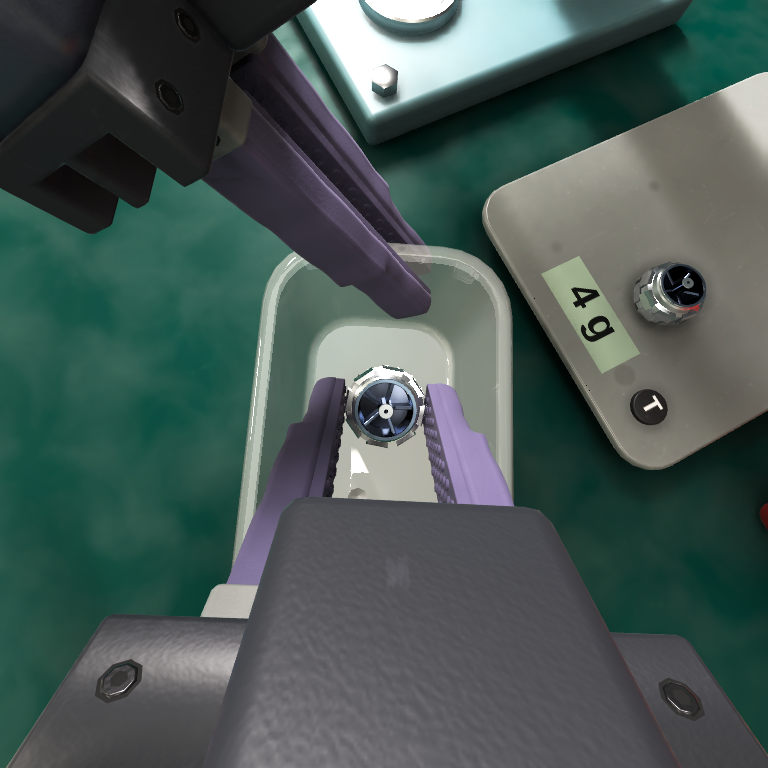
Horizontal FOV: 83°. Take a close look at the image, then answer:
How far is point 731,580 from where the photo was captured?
0.714 feet

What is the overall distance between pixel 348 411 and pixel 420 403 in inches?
1.05

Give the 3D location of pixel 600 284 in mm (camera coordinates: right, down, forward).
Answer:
(114, -52, 227)

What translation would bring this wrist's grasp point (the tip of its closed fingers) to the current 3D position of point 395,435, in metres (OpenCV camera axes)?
(0.004, 0.012, -0.013)

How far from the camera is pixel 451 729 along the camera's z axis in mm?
28

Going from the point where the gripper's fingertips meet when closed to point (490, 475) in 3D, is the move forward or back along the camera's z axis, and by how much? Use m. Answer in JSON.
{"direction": "back", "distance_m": 0.058}

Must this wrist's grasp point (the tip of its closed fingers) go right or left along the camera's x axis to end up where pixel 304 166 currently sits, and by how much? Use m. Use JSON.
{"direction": "left", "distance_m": 0.020}

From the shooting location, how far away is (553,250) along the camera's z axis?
0.754 ft

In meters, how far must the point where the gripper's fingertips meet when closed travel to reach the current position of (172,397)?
0.122

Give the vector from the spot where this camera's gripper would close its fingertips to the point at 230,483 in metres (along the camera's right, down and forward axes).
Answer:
(-0.077, 0.044, 0.047)

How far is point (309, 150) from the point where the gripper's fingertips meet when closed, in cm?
8.9

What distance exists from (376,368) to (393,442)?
0.029 meters

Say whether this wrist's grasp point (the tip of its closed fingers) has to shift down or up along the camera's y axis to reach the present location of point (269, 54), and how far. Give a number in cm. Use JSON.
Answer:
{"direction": "up", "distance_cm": 8.4}

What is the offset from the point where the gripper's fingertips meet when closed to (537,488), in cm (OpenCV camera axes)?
(7.9, 4.8, 5.4)

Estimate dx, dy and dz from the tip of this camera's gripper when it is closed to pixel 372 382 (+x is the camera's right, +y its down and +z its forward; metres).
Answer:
(-0.004, -0.007, -0.015)

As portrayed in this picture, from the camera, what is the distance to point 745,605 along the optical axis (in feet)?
0.707

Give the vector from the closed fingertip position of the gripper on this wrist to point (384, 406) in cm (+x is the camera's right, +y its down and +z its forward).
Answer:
(0.0, 0.2, -1.7)

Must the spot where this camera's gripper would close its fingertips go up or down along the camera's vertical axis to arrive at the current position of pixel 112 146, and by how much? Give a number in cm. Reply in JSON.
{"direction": "up", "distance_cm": 4.8}

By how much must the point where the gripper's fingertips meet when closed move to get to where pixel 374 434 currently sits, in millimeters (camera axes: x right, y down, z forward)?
(-4, 12, -13)

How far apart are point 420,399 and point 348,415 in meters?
0.027
